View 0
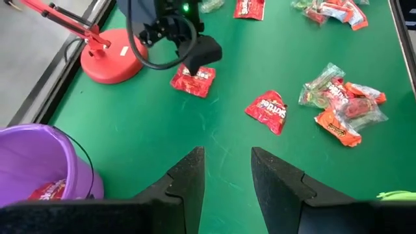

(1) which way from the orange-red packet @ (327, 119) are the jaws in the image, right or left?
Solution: left
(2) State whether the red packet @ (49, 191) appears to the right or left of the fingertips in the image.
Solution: left
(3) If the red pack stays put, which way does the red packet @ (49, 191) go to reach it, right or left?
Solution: right
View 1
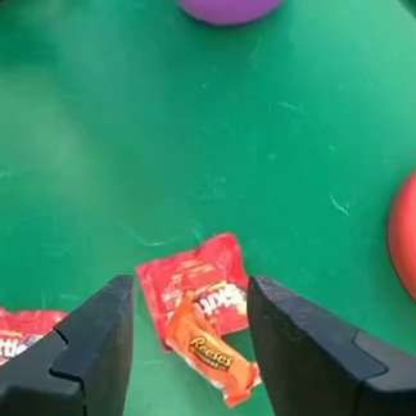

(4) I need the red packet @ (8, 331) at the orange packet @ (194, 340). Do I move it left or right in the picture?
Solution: right
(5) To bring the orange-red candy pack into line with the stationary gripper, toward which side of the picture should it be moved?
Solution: left
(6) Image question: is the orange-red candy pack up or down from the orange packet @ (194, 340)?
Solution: up
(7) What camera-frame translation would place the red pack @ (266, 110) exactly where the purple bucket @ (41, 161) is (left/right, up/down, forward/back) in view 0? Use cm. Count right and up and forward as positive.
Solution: (-37.0, -8.3, -7.2)
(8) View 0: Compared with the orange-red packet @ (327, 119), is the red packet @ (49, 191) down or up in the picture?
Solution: down
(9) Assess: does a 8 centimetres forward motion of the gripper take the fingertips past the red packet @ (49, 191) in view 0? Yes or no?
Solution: no
